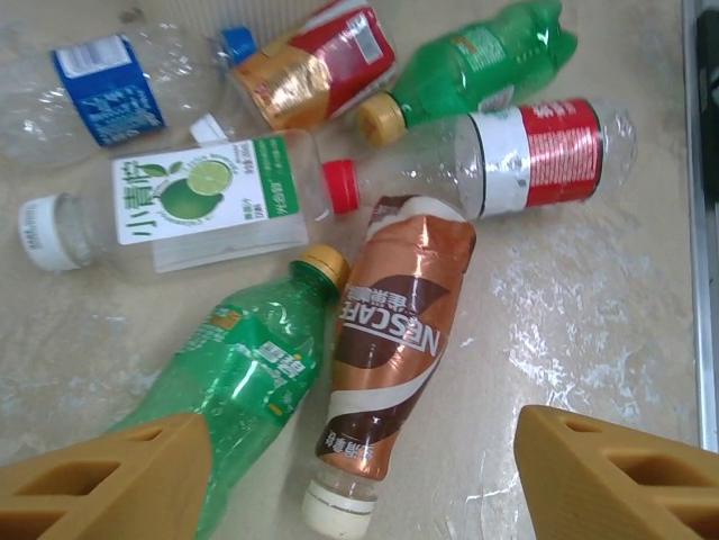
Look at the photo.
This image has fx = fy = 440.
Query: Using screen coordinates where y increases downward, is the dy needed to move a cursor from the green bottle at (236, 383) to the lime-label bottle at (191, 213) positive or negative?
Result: negative
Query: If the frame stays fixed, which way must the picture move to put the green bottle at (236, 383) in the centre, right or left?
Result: right
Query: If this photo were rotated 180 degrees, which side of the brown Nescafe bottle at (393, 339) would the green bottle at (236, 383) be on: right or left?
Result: right
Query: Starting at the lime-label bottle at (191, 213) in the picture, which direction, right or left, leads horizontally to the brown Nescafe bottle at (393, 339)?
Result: right
